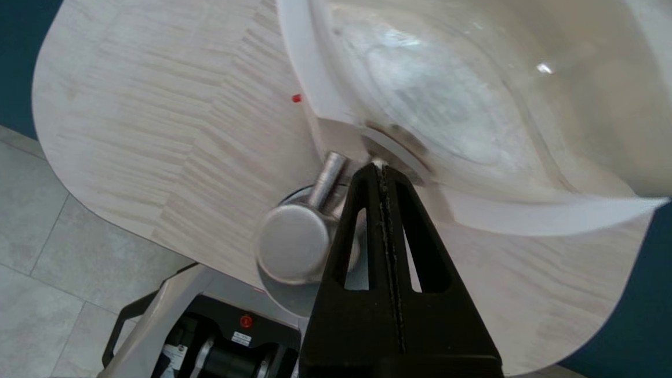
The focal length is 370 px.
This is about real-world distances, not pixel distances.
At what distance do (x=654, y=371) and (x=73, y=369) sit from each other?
1520 millimetres

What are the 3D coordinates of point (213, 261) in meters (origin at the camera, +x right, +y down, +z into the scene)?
(-0.126, 0.075, 0.384)

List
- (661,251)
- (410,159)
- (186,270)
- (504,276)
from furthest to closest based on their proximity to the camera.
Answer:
(186,270) → (661,251) → (504,276) → (410,159)

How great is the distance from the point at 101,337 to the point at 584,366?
51.96 inches

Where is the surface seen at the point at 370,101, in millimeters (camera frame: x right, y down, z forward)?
(12, -31, 133)

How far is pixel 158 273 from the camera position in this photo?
3.897 ft

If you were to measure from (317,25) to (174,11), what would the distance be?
0.34m

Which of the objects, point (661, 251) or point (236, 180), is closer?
point (236, 180)

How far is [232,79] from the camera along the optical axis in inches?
15.78

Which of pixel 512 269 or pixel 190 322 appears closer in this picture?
pixel 512 269

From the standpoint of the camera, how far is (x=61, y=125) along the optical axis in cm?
39.7

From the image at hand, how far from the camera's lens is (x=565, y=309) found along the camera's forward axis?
14.50 inches

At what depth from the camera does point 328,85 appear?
0.444 feet

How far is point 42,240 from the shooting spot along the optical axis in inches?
47.69

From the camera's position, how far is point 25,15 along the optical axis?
69.9 centimetres

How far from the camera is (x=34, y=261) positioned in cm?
121.0

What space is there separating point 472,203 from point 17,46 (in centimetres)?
88.4

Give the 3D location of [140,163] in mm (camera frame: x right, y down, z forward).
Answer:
(-205, -27, 395)

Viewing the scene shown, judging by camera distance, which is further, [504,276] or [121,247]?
[121,247]

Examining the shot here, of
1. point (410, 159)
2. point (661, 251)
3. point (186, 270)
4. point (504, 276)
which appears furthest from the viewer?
point (186, 270)

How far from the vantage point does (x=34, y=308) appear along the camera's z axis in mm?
1202

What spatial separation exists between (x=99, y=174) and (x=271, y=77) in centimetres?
20.6

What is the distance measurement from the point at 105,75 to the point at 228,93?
131 millimetres
